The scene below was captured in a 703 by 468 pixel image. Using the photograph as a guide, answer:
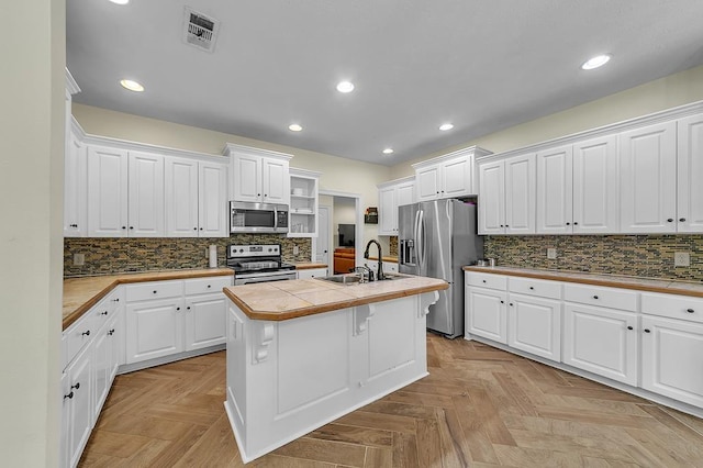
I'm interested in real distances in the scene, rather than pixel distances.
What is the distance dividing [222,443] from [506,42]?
349 cm

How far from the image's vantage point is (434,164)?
4301 mm

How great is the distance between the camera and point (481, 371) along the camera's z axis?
9.33ft

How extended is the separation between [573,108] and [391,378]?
3.55 meters

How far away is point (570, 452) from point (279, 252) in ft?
12.1

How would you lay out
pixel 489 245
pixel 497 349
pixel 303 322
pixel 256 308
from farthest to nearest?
pixel 489 245, pixel 497 349, pixel 303 322, pixel 256 308

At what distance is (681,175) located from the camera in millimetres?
2369

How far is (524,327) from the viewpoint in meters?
3.12

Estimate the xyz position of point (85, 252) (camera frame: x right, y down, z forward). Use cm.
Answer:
(-293, 20, 314)

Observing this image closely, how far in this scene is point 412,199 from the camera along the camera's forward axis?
16.1ft

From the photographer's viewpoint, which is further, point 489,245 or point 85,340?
point 489,245

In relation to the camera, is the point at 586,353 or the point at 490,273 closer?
the point at 586,353

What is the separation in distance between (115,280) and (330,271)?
10.3 ft

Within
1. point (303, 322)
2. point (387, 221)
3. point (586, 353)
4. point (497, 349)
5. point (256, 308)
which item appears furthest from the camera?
point (387, 221)

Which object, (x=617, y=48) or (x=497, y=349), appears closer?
(x=617, y=48)

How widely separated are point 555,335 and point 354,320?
217cm

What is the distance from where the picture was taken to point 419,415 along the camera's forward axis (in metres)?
2.14

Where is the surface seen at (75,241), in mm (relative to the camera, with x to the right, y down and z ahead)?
(-2989, 77, 3088)

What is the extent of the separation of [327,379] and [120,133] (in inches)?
142

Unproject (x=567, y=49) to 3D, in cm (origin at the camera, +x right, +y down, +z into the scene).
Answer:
(170, -145, 225)

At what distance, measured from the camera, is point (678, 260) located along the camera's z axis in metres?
2.59

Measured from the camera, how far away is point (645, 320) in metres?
2.31

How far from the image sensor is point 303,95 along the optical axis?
2.97 metres
